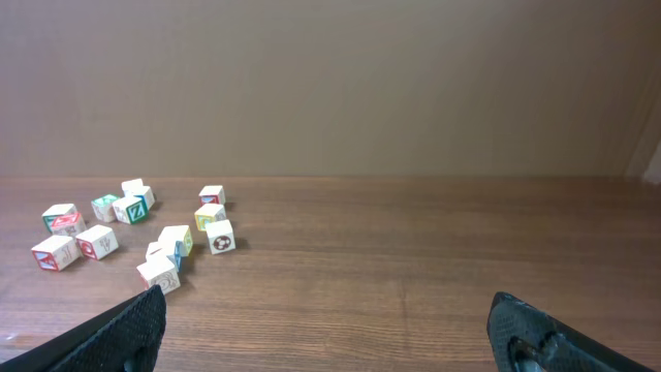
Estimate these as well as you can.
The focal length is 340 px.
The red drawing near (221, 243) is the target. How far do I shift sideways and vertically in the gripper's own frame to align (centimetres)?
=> left 13.6cm and down 17.2cm
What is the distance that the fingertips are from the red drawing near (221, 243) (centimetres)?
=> 35.8cm
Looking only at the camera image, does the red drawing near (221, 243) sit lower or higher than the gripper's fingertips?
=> higher
